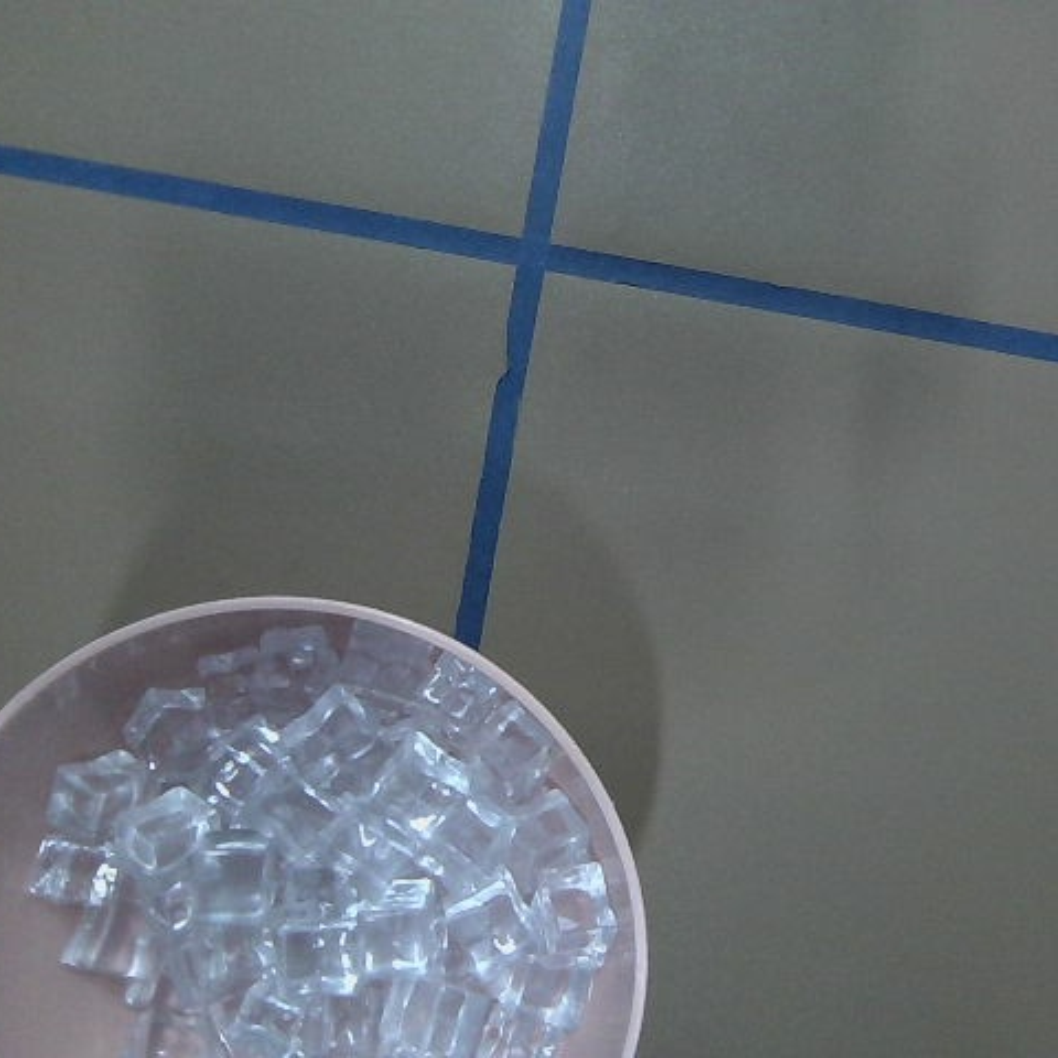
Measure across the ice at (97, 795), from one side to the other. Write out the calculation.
Actual size ≈ 2.2 cm
Opposite edges: (64, 765), (117, 814)
Apparent size = sqrt((117 - 64)^2 + (814 - 765)^2) = 72 px
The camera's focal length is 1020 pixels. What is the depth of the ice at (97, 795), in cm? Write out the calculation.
Distance = focal length * actual size / apparent size = 1020 * 2.2 / 72 = 31.2 cm
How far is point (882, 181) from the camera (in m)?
0.374
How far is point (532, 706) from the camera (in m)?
0.278
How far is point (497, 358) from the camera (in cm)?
37.0
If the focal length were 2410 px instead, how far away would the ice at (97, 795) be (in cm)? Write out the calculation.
Distance = focal length * actual size / apparent size = 2410 * 2.2 / 72 = 73.6 cm
